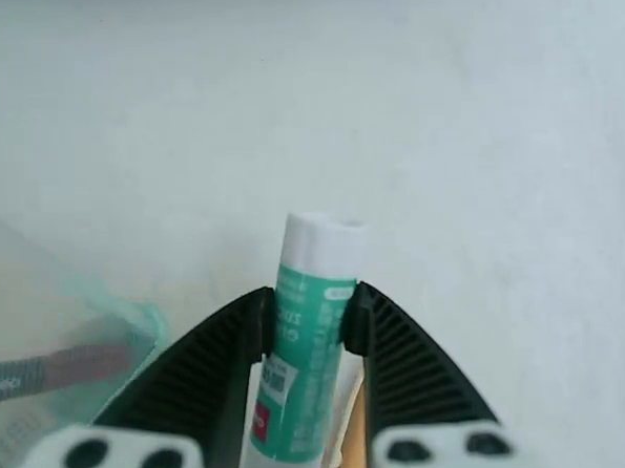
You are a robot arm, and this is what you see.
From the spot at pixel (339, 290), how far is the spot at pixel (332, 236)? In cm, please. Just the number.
1.5
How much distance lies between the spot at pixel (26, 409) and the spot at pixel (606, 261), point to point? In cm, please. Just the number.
25.7
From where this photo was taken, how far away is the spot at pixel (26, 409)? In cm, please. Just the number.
20.0
